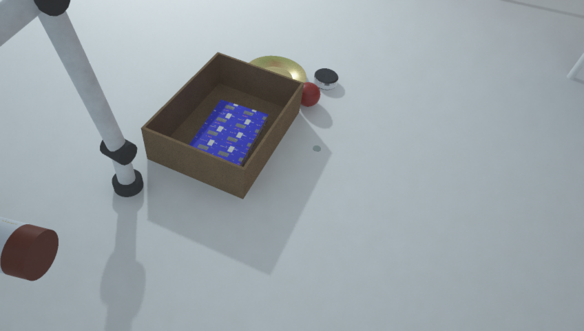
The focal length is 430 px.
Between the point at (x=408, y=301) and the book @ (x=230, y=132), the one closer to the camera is the point at (x=408, y=301).
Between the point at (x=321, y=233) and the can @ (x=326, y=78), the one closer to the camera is the point at (x=321, y=233).
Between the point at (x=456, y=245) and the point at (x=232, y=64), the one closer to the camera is the point at (x=456, y=245).
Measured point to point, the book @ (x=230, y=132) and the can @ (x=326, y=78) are 42 cm apart.
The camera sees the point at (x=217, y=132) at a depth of 125 cm.
